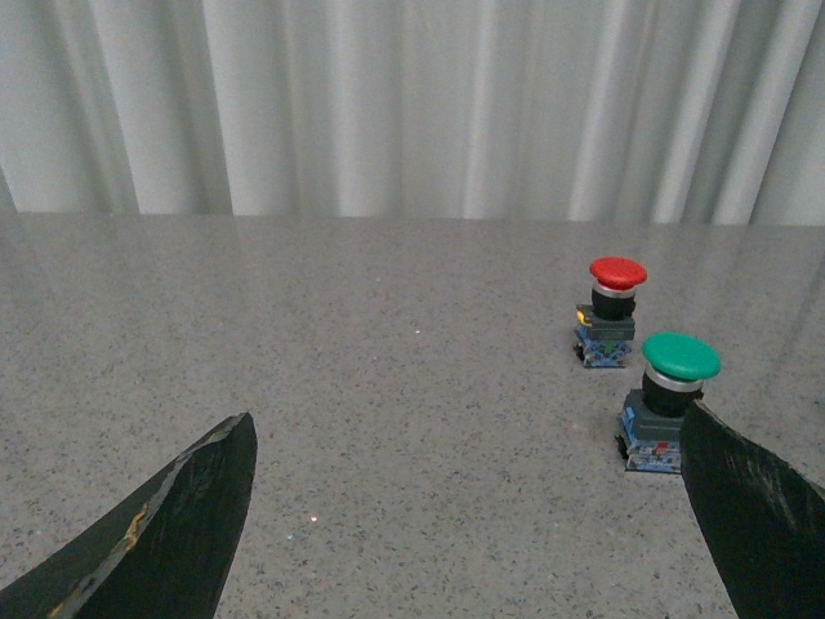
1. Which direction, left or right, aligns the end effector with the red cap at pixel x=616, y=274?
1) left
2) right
2
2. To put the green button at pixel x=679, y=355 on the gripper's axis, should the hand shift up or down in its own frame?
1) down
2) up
1
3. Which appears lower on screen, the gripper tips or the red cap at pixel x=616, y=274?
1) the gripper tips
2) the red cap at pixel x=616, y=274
1
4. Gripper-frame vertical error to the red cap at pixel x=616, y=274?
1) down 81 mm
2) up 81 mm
1
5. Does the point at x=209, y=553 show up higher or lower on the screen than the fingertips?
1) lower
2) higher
1
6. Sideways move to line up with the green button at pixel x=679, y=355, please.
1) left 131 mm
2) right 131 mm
2
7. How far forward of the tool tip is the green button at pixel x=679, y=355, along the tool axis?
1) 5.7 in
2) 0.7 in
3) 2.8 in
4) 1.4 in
1
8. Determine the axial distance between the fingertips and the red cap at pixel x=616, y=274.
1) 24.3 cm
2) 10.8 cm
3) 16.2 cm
1
